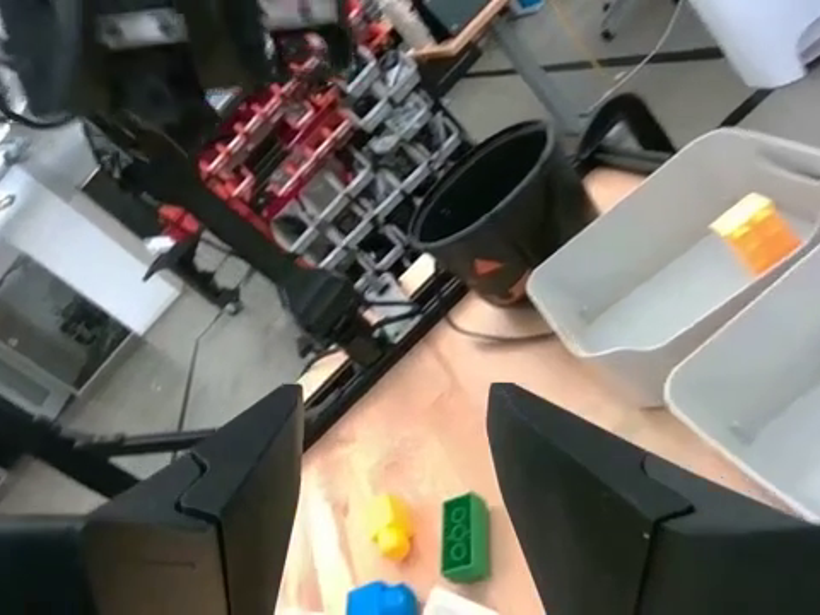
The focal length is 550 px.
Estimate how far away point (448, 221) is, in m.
0.644
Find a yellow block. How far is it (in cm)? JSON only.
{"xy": [754, 229], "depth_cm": 37.2}
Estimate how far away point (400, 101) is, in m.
2.156
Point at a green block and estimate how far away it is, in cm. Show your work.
Position in the image: (465, 520)
Edges: (465, 494), (465, 581)
Span in the image = 581 − 494 = 87 px
True span ≈ 6.9 cm
Distance from the camera = focal length × true span / span in the image = 550 × 6.9 / 87 = 43.6 cm
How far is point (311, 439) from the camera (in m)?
0.751
